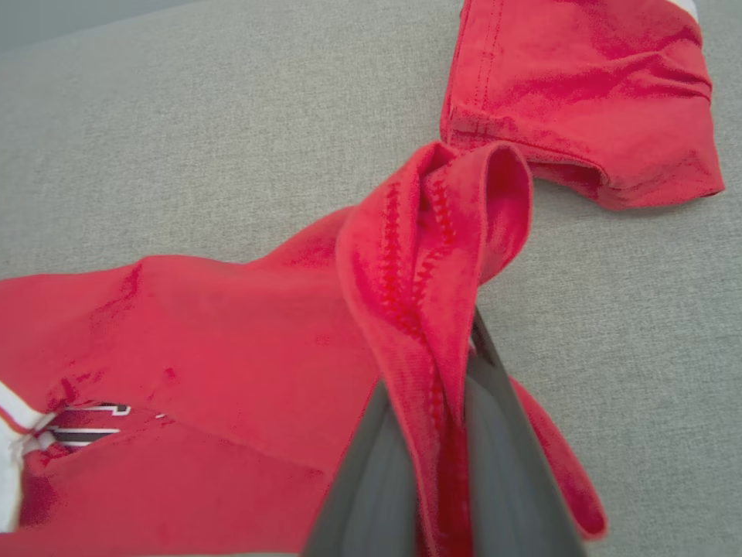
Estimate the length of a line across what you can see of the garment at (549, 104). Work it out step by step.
Real size ≈ 14.7 cm
Endpoints: (444, 104), (709, 104)
Size in the image = 709 − 444 = 265 px
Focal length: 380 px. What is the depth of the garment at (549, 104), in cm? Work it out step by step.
Distance from the camera = focal length × real size / size in the image = 380 × 14.7 / 265 = 21.1 cm
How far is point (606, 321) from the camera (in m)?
0.20
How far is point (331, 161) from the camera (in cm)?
24.3
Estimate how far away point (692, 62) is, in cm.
21.5
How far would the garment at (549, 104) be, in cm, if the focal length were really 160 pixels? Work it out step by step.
Distance from the camera = focal length × real size / size in the image = 160 × 14.7 / 265 = 8.9 cm
